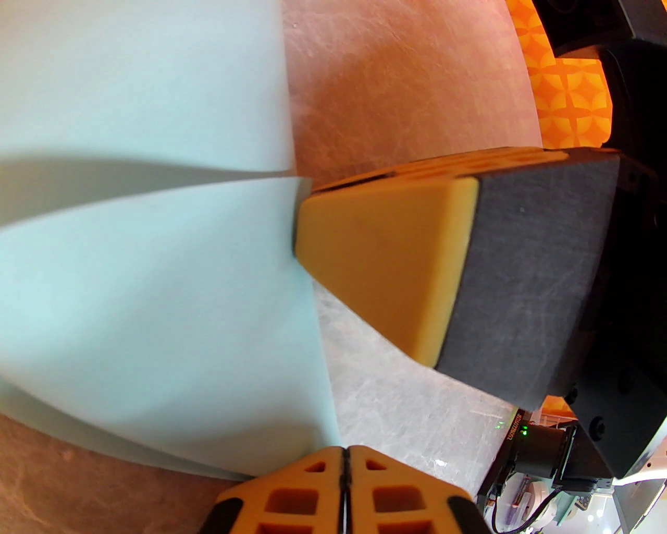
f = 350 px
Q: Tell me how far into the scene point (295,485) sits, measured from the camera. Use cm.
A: It's roughly 7 cm from the lens.
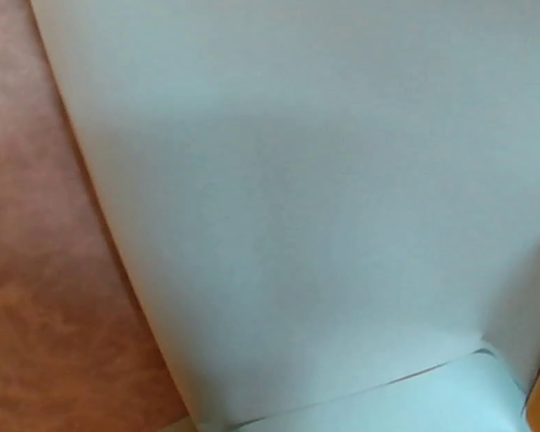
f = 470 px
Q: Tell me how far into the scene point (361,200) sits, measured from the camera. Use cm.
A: It's roughly 8 cm from the lens.
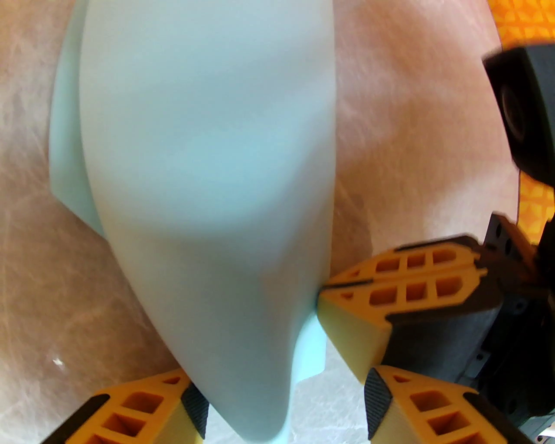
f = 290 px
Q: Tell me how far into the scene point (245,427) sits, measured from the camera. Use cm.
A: It's roughly 9 cm from the lens.
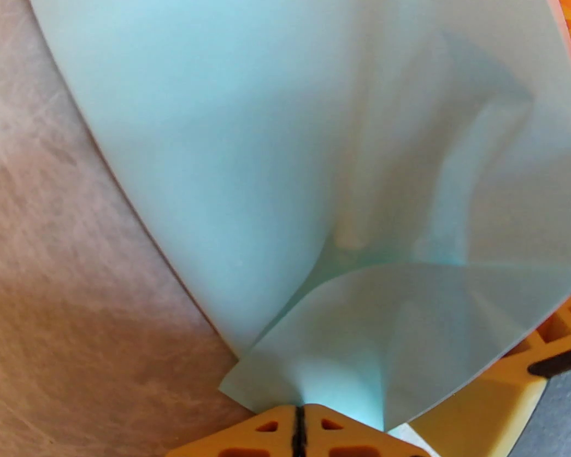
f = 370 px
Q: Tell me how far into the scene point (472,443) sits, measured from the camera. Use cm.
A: It's roughly 6 cm from the lens.
